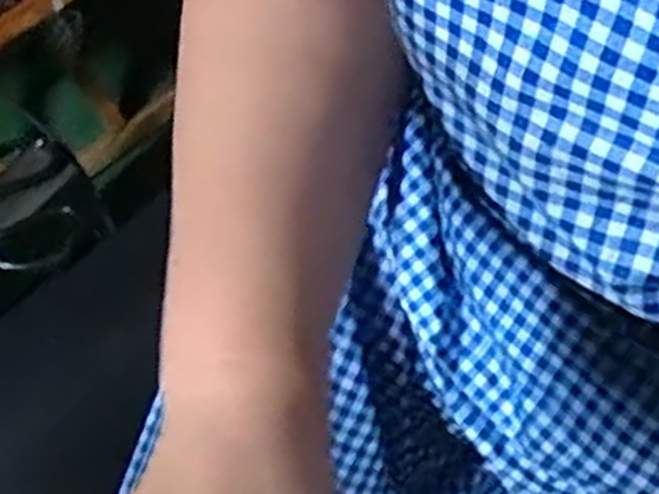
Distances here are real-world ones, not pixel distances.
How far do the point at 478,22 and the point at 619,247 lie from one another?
8.2 cm

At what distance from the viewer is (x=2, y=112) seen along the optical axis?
1013 millimetres

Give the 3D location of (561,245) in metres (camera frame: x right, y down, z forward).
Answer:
(0.074, -0.001, 0.307)

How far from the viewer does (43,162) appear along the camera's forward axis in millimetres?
847

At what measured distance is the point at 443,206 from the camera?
45.3 cm

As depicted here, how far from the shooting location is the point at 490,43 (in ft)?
0.843

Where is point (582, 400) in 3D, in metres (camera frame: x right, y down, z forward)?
(0.110, 0.067, 0.428)

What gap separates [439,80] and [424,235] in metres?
0.172

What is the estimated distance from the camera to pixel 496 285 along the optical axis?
1.438 ft

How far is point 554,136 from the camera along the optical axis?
0.263 m

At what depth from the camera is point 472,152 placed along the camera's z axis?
1.012 feet

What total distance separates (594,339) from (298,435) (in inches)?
8.39

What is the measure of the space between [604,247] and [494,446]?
0.658 ft

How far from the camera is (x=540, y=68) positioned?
24.8 centimetres

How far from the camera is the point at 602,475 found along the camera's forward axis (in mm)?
431

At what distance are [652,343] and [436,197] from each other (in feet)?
0.385

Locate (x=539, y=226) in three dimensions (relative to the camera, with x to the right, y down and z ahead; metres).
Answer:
(0.067, -0.007, 0.308)

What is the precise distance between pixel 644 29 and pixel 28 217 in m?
0.709
